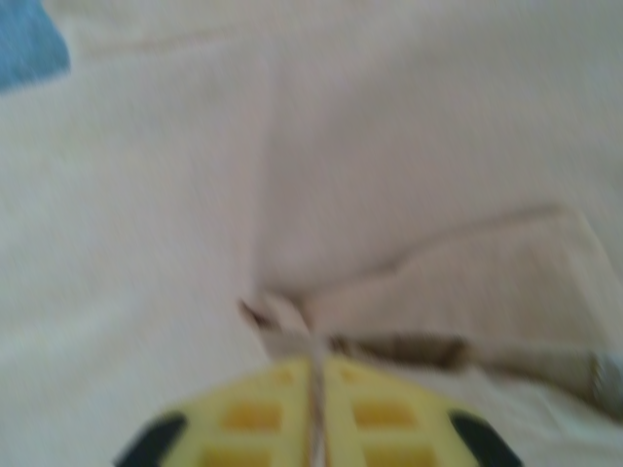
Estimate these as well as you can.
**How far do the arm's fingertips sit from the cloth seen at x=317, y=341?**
0.8 inches

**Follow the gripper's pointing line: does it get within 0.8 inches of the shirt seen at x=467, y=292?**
no

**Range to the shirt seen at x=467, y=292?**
4.2 inches

